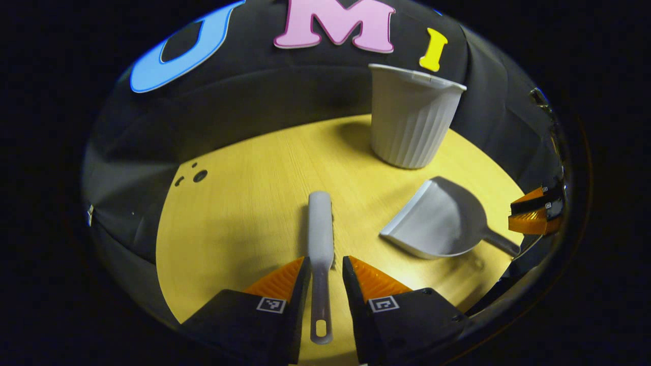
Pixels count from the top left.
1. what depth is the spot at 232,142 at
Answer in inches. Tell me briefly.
The spot at 232,142 has a depth from the camera of 17.0in.
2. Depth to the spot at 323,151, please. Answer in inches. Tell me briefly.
The spot at 323,151 appears at a camera distance of 16.0in.
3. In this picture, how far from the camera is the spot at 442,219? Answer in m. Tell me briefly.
The camera is separated from the spot at 442,219 by 0.262m.
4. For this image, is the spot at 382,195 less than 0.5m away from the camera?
yes
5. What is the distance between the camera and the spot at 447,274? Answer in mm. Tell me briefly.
The estimated depth of the spot at 447,274 from the camera is 189mm.
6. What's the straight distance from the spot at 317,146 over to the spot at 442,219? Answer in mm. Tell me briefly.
The spot at 442,219 lies at a distance from the spot at 317,146 of about 365mm.
